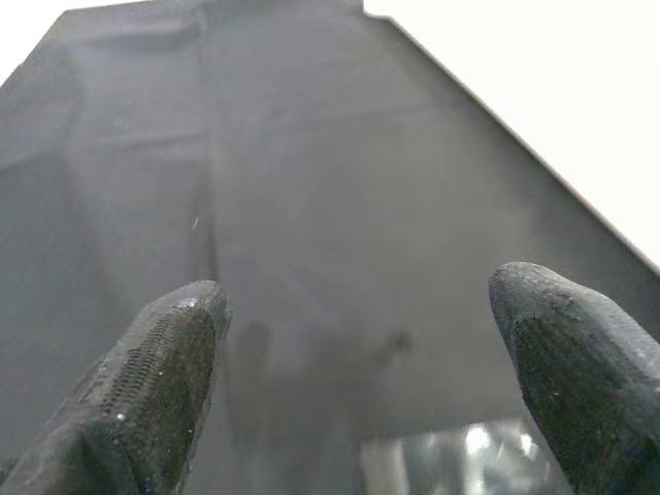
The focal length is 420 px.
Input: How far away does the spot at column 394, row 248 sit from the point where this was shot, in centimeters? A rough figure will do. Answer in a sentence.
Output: In this image, the depth of the spot at column 394, row 248 is roughly 24 centimeters.
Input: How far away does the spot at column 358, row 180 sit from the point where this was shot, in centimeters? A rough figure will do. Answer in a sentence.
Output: In this image, the depth of the spot at column 358, row 180 is roughly 28 centimeters.
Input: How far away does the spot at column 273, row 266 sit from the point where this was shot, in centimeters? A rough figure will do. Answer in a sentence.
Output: In this image, the depth of the spot at column 273, row 266 is roughly 24 centimeters.
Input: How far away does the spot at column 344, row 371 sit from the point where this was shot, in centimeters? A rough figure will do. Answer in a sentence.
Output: In this image, the depth of the spot at column 344, row 371 is roughly 19 centimeters.
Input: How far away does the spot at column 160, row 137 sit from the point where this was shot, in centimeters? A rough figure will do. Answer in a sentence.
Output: In this image, the depth of the spot at column 160, row 137 is roughly 34 centimeters.
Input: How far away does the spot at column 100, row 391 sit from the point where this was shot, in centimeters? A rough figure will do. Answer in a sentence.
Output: In this image, the depth of the spot at column 100, row 391 is roughly 6 centimeters.
